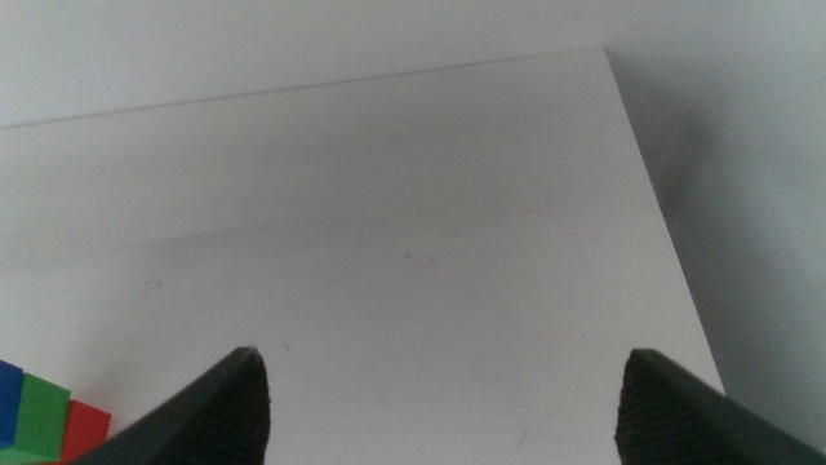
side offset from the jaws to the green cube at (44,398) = 25.4 centimeters to the left
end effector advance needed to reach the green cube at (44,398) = 22.8 centimeters
